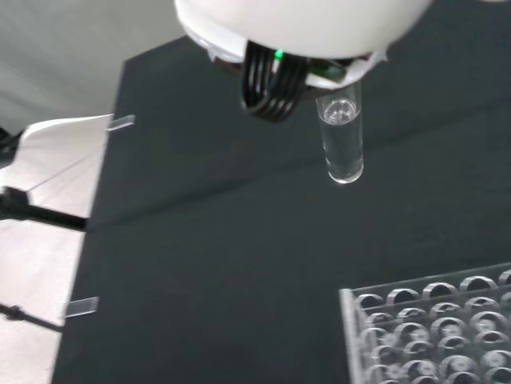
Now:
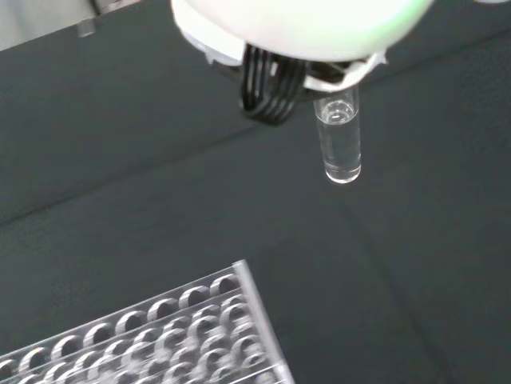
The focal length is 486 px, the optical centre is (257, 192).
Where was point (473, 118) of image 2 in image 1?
out of view
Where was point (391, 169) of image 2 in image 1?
out of view
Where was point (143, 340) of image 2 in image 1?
out of view
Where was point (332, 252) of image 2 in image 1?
out of view
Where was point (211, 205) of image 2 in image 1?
out of view
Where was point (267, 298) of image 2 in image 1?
out of view
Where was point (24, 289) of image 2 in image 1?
[403, 215]
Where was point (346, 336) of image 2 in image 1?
out of view
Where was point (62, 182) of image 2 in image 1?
[429, 111]
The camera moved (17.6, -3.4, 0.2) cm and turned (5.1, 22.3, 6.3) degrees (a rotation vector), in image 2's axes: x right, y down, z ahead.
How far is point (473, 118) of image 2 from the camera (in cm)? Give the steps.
Match in image 1: out of view, so can't triangulate
Depth by eye ≈ 50.1 cm
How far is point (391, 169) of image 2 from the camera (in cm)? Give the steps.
Match in image 1: out of view, so can't triangulate
Depth by eye ≈ 47.9 cm
